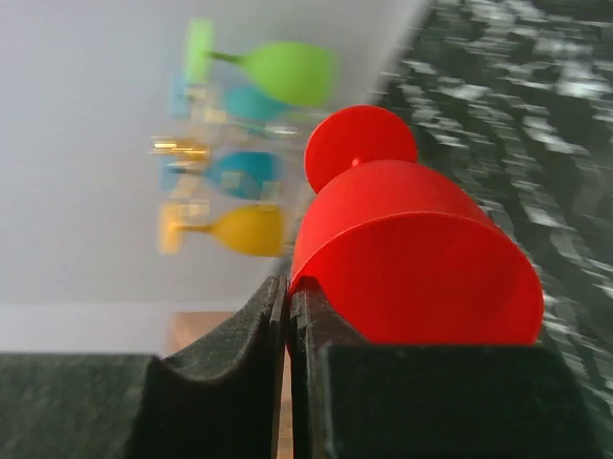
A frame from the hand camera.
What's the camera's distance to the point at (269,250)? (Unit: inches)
24.5 inches
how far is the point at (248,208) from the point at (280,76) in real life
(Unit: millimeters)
195 millimeters
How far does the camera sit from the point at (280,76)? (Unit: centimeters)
51.2 centimeters
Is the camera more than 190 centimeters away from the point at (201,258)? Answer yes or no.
No
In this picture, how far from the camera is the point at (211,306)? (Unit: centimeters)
111.0 centimeters
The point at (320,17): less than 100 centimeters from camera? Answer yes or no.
Yes
